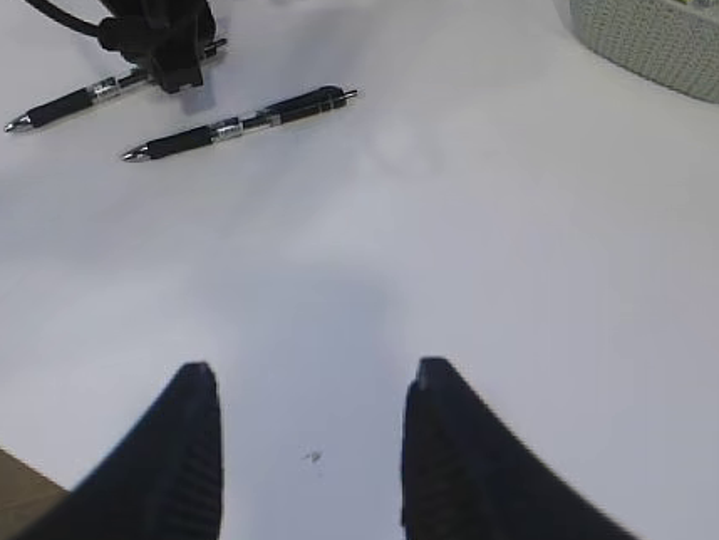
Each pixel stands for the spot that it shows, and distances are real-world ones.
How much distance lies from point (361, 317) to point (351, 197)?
7.5 cm

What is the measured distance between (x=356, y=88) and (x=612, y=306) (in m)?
0.200

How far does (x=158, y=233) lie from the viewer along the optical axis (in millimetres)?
465

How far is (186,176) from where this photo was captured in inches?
18.93

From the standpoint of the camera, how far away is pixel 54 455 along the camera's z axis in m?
0.414

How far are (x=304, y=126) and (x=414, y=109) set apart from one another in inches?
2.72

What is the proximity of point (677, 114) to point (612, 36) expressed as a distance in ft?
0.203

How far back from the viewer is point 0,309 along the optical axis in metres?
0.445

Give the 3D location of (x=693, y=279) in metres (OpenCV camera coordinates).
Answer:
(0.179, 0.004, 0.459)

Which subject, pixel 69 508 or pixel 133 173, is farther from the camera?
pixel 133 173

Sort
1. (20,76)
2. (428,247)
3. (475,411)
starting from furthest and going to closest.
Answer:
1. (20,76)
2. (428,247)
3. (475,411)

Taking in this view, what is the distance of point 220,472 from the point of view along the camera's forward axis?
117mm

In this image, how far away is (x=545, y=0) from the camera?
543mm

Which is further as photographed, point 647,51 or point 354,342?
point 647,51

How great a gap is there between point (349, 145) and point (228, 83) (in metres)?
0.090

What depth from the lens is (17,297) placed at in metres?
0.448

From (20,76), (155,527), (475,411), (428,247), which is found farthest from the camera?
(20,76)

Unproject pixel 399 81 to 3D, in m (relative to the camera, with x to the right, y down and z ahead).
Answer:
(0.025, -0.119, 0.513)

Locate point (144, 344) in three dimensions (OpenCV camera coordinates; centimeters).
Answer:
(-11.4, 4.0, 43.8)

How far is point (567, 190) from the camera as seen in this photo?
0.481m

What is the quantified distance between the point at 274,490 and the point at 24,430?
131 mm

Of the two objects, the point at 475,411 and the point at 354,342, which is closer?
the point at 475,411

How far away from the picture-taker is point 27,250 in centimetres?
45.9
